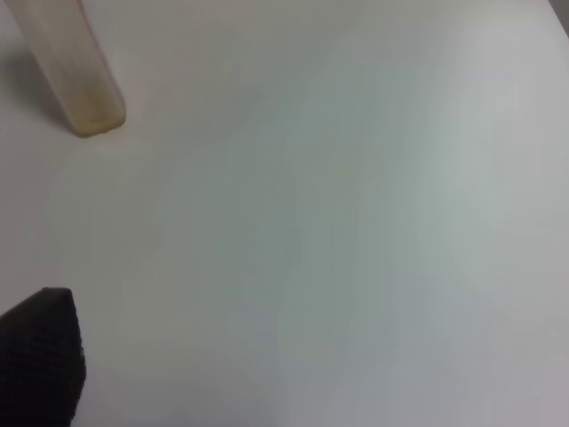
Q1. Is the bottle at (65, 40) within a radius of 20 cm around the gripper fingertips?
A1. no

